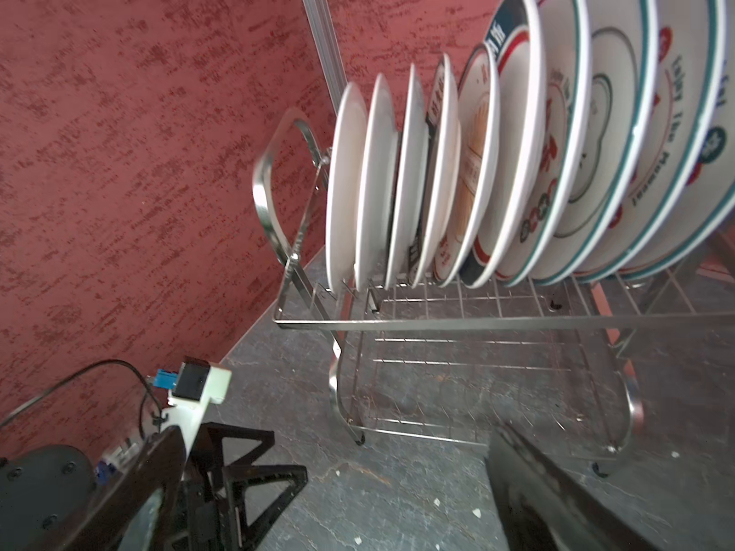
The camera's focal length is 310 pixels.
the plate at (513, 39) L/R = Right
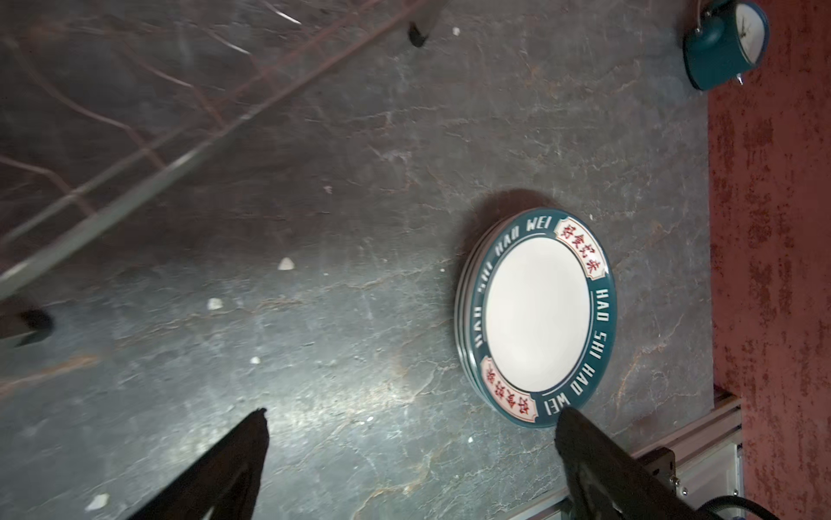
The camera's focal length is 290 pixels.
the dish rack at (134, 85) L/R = Left
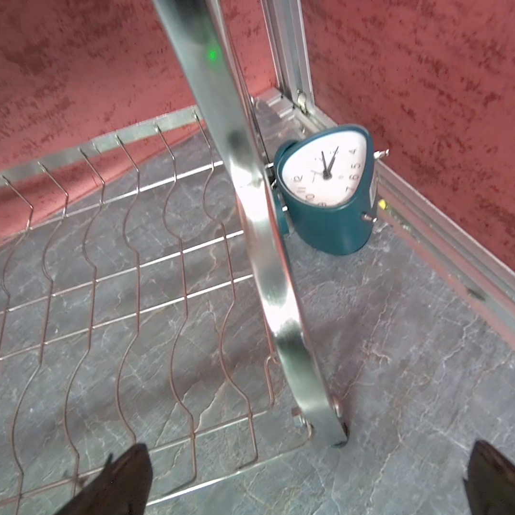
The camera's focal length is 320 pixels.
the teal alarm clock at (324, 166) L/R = Right
